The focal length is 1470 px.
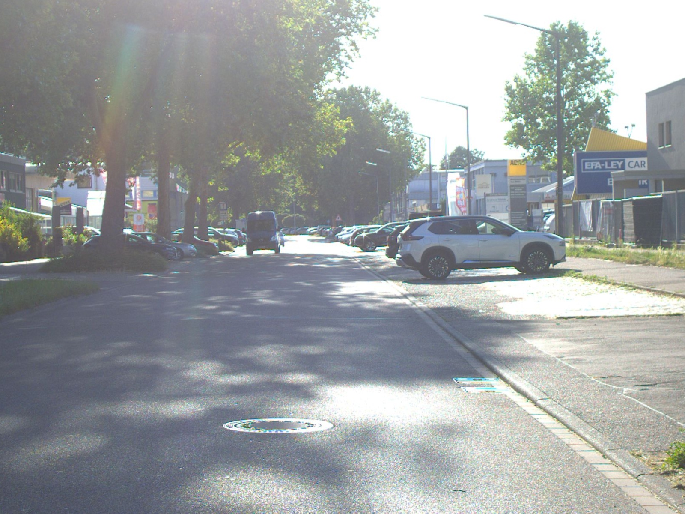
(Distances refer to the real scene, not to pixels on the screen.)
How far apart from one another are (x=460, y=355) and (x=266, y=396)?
188 inches

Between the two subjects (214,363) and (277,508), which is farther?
(214,363)

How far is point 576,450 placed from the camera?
1041cm

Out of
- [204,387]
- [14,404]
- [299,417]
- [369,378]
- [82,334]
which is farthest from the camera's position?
[82,334]

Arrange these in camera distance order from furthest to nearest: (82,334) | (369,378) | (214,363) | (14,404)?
(82,334) > (214,363) > (369,378) > (14,404)

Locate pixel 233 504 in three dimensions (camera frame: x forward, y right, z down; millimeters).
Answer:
(8362, -624, 1398)

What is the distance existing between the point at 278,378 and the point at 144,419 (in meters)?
3.52

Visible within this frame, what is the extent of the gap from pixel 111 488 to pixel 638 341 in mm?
10773

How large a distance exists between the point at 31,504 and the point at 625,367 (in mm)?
8822

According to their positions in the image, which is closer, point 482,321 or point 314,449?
point 314,449

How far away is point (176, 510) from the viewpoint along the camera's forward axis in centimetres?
815

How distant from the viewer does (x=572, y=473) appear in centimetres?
943

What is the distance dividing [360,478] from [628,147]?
72664mm

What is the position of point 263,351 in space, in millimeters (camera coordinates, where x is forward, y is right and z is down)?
(18334, -994, 1177)

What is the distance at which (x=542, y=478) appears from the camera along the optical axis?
9.16 metres

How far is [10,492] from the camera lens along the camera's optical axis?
28.5 ft

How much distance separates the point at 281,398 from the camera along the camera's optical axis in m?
13.5

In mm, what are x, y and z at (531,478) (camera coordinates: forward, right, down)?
(9208, 1182, 1378)

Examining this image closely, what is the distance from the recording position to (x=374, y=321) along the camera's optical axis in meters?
23.4

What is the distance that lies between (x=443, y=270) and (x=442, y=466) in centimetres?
2998

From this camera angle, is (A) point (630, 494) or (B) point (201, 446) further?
(B) point (201, 446)

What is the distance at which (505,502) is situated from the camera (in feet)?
27.5

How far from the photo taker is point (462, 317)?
79.6 ft
